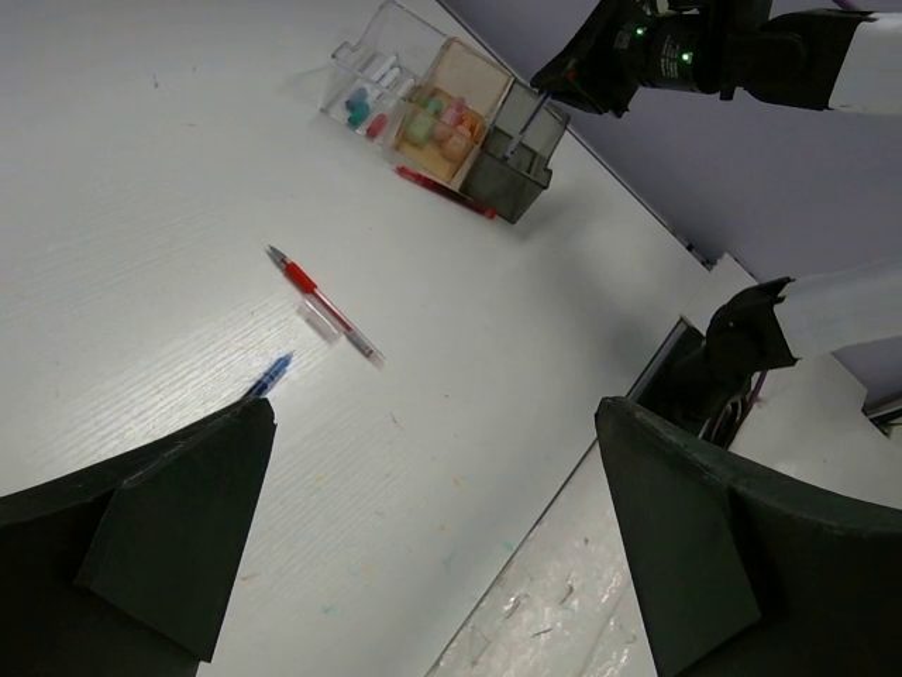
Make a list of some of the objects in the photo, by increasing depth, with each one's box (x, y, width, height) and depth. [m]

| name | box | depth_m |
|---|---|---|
| blue pen | [241, 353, 52, 46] | 0.398 |
| clear plastic cap | [297, 293, 45, 53] | 0.447 |
| red pen | [268, 245, 117, 122] | 0.449 |
| clear plastic box | [459, 82, 110, 141] | 0.572 |
| red pen | [396, 165, 102, 54] | 0.580 |
| clear plastic box | [321, 0, 126, 142] | 0.581 |
| clear plastic box | [386, 38, 127, 148] | 0.622 |

